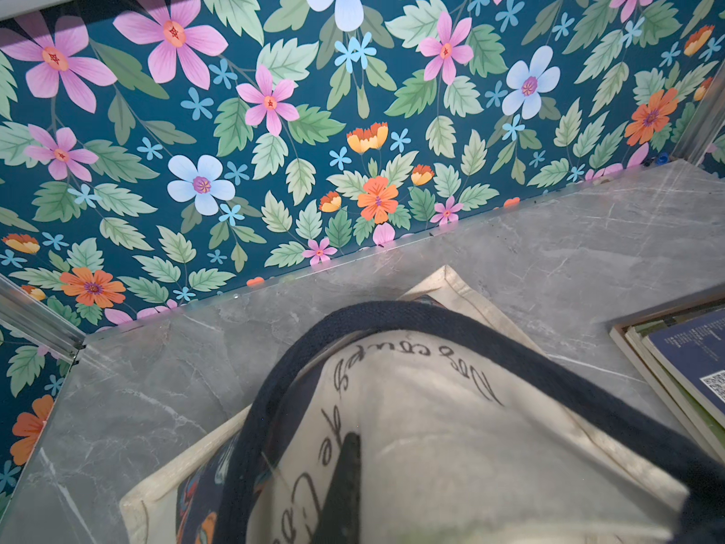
- Camera-to-point (676, 206) range? Answer in a sentence.
- Along the camera's viewing axis, point (676, 206) is 0.485 metres out.
- how far away is point (384, 147) from the camera in this shot
Answer in a sentence.
- Measured from the camera, point (384, 147) is 0.461 metres away.
- Does point (659, 63) lie beyond 0.2 metres of the camera?
- yes
- which of point (339, 117) and point (675, 110) does the camera see from farther away
Answer in a sentence.
- Of point (339, 117) and point (675, 110), the more distant from the viewpoint is point (675, 110).
- How far is point (162, 354) from me, looking through this camera? Answer in a sentence.
- From the look of it, point (162, 354) is 0.493 metres from the camera.
- Based on this photo, what's the distance between point (675, 110) and point (384, 147)? Answer in a sentence.
- The segment joining point (675, 110) and point (384, 147) has a length of 0.517 metres.
